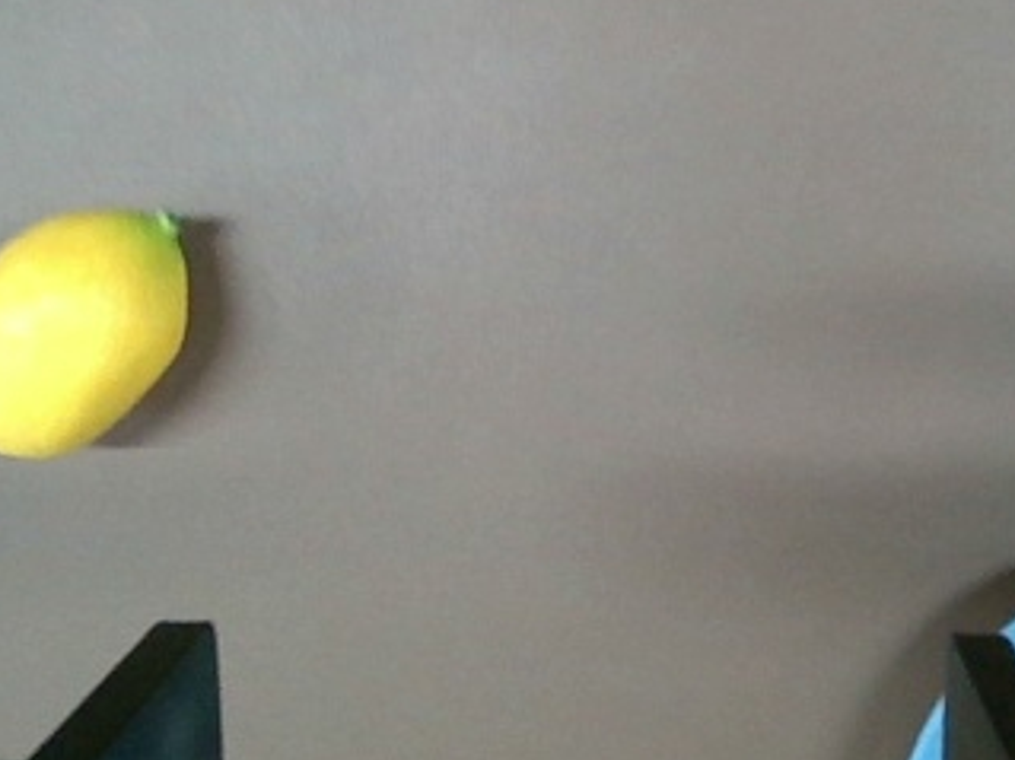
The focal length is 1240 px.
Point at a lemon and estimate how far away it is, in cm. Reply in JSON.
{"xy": [62, 325], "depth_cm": 36.1}
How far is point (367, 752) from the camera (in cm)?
41.3
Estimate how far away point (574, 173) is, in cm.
40.8
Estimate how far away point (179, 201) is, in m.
0.411
